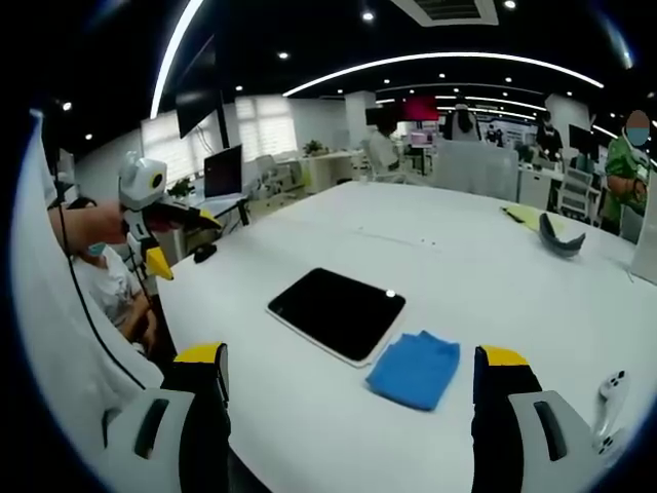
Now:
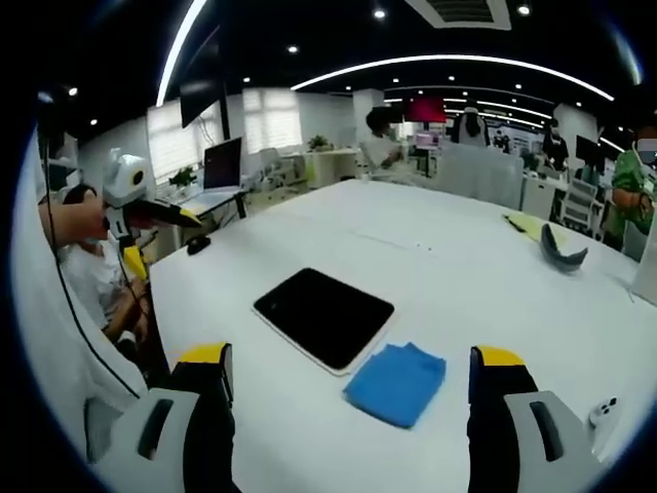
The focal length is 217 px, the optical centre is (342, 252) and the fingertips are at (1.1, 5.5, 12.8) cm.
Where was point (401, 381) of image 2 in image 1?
[418, 367]
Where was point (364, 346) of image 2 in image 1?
[381, 338]
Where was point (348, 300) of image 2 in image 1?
[361, 296]
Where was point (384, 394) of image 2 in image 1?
[404, 381]
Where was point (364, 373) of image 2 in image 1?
[384, 362]
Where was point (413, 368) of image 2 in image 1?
[428, 354]
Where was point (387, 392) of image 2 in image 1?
[406, 378]
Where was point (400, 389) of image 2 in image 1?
[419, 375]
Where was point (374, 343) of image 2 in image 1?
[389, 334]
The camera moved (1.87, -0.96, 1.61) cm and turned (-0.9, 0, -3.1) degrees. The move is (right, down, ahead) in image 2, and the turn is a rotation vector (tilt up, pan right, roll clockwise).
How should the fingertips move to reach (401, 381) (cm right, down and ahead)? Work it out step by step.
In image 1: (418, 367)
Lens distortion: too large to triangulate
Depth ≈ 23.6 cm
Right of the camera ≈ 7.5 cm
Down from the camera ≈ 16.6 cm
Offset = (right, down, depth) − fingertips = (7.5, 16.6, 23.6) − (1.1, 5.5, 12.8) = (6.4, 11.1, 10.8) cm
Would closing now pinch that exact spot? no
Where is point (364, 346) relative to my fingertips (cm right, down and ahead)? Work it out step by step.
In image 1: (381, 338)
Lens distortion: too large to triangulate
Depth ≈ 29.6 cm
Right of the camera ≈ 3.3 cm
Down from the camera ≈ 13.9 cm
Offset = (right, down, depth) − fingertips = (3.3, 13.9, 29.6) − (1.1, 5.5, 12.8) = (2.2, 8.4, 16.8) cm
Would closing now pinch that exact spot? no
